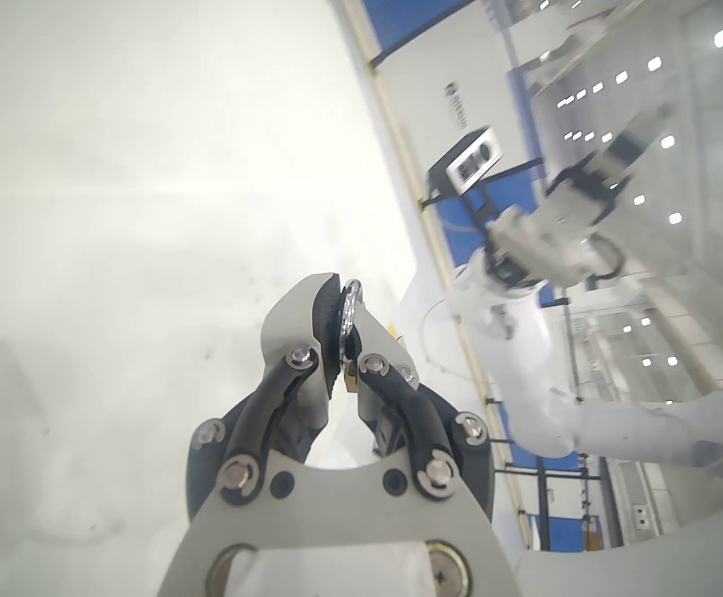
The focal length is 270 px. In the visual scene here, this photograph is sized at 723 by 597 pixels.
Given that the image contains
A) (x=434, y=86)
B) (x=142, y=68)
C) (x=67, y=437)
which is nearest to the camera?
(x=67, y=437)

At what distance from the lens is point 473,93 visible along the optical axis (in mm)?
2302

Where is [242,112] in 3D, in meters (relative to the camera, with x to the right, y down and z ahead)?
(-0.115, -0.196, 0.277)

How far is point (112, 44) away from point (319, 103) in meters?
0.292

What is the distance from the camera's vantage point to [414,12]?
2.162 m

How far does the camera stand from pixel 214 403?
0.667 feet

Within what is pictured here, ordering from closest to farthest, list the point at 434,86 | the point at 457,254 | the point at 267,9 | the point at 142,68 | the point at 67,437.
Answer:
the point at 67,437 → the point at 142,68 → the point at 267,9 → the point at 434,86 → the point at 457,254

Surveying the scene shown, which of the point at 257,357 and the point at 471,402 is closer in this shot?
the point at 257,357

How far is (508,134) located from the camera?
2.344m

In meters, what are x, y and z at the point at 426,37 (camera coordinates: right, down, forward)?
(0.660, -2.297, 2.240)

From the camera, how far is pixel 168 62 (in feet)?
0.701

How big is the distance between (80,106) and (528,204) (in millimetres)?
3167

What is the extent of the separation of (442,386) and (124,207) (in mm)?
2949

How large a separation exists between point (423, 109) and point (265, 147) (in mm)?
2946

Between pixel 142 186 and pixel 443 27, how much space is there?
3.103 meters

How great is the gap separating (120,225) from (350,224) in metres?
0.310

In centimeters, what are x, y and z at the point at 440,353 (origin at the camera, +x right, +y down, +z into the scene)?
(97.7, 59.5, 293.2)

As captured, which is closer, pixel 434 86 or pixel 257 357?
pixel 257 357

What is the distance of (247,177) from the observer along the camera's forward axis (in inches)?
10.64

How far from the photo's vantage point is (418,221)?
3192 mm

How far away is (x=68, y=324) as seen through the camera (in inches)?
5.60

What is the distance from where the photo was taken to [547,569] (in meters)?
0.302

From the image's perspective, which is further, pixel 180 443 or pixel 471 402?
pixel 471 402
